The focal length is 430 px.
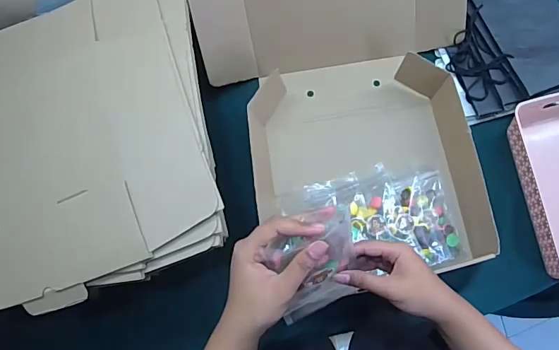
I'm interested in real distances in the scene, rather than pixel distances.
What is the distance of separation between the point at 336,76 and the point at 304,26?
11.1 cm

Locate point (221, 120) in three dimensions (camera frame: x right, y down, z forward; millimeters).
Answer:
(-100, -91, 741)

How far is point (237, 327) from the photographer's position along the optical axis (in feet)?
1.26

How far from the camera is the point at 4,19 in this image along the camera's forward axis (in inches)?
25.44

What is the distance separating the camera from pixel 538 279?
64.9 centimetres

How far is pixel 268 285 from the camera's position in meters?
0.38

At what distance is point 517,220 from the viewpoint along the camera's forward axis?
2.211 ft

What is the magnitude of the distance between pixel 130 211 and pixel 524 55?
71.3 centimetres

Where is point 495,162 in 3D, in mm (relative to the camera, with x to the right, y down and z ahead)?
(380, -11, 703)

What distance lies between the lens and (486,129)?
707 mm

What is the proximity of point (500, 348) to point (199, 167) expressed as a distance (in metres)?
0.38

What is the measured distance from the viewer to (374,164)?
0.71 m

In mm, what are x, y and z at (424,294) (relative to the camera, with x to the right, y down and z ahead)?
(146, 130, 424)

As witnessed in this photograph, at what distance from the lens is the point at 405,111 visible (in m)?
0.73

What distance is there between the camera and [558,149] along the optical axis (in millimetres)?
721
